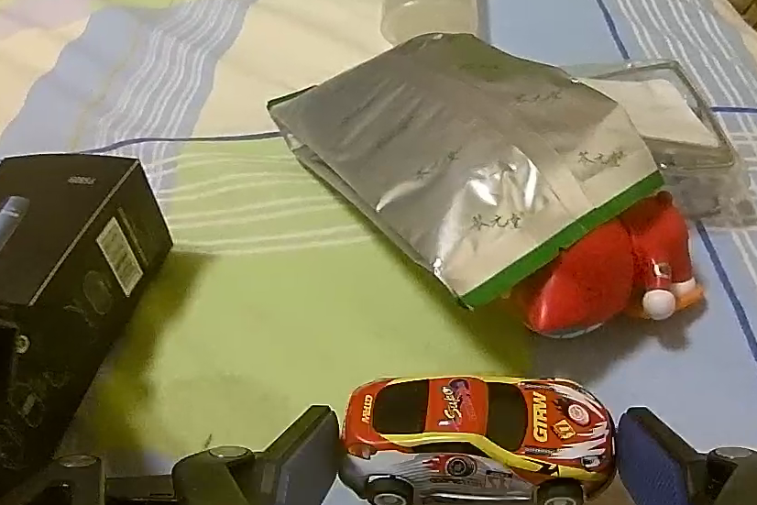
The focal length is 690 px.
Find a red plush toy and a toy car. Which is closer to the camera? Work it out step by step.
Red plush toy: at (630, 266), depth ~ 20.2 cm
Toy car: at (417, 435), depth ~ 13.0 cm
Compare the depths: 13.0 < 20.2
Closer to the camera: toy car
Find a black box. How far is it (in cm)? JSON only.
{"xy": [60, 237], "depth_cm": 19.6}
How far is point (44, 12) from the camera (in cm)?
46.3
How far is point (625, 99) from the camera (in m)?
0.265
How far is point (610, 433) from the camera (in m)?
0.138
